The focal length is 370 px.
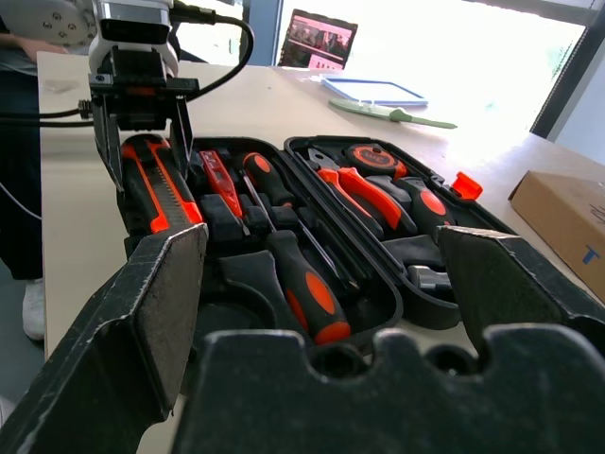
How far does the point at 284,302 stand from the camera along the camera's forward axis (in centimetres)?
21.3

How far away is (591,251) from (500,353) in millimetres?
364

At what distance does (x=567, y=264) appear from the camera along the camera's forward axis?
0.350 m

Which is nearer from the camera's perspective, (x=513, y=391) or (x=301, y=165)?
(x=513, y=391)

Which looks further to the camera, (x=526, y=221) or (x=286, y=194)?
(x=526, y=221)

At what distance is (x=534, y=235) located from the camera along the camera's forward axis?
15.38 inches

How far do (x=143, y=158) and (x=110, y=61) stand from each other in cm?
6.6

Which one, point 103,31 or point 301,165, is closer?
point 103,31

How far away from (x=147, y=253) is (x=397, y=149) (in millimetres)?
387

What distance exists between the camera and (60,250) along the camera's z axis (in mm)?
251

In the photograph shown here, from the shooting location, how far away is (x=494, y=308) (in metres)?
0.074

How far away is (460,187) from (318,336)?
233 millimetres

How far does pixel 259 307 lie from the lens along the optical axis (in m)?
0.213

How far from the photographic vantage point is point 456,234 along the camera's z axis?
92 mm

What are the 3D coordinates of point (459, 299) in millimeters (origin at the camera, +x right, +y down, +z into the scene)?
(39, 18, 89)

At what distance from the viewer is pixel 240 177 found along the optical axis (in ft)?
1.084

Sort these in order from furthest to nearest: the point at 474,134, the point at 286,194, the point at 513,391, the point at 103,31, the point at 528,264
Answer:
the point at 474,134 > the point at 286,194 > the point at 103,31 > the point at 528,264 > the point at 513,391

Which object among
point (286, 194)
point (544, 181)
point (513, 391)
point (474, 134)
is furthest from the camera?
point (474, 134)

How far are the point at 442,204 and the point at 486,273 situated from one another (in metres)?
0.263

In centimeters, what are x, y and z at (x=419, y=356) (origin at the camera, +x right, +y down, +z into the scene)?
(1.6, 1.8, 5.0)

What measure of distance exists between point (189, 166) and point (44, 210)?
0.113m

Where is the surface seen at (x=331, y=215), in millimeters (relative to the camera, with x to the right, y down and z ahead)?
(26, -7, 284)

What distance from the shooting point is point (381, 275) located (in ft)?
0.791
